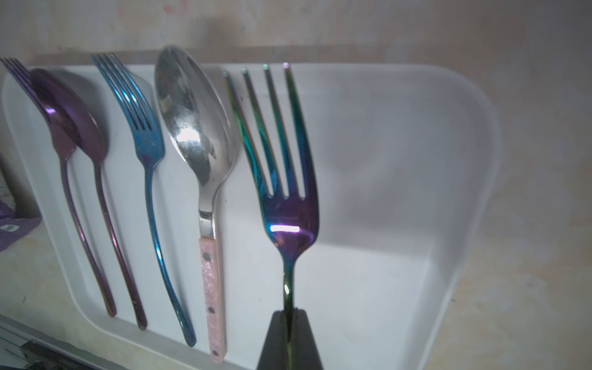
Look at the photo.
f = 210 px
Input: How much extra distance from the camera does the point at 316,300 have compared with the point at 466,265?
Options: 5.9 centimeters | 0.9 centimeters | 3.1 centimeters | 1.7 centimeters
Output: 3.1 centimeters
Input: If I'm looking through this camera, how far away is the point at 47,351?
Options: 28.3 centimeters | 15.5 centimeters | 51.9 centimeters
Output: 28.3 centimeters
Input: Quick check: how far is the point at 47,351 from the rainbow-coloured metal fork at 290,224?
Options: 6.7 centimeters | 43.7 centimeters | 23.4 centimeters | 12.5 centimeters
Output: 43.7 centimeters
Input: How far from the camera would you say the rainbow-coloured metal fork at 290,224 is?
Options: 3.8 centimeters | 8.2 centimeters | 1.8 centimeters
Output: 8.2 centimeters
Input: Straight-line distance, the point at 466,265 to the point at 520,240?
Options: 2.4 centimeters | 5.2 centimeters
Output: 2.4 centimeters
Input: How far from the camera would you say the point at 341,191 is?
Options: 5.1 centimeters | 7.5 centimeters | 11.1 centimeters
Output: 11.1 centimeters
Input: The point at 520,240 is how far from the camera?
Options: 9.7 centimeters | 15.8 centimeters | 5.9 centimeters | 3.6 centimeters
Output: 9.7 centimeters
